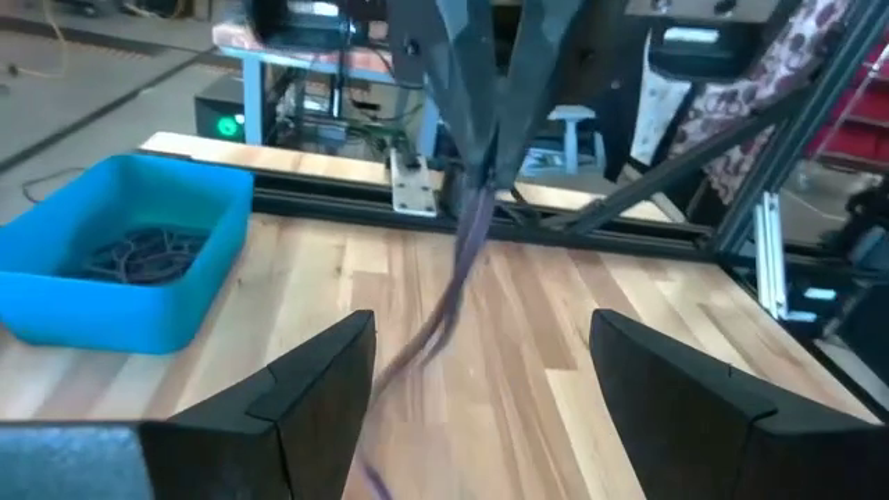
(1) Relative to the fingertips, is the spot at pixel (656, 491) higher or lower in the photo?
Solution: Lower.
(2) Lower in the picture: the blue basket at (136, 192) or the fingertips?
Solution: The fingertips.
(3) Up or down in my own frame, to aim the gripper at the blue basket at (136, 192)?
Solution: Down.
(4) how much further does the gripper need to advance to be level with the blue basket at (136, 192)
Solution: Around 322 mm.
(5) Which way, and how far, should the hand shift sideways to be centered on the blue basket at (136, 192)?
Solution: Left 307 mm.
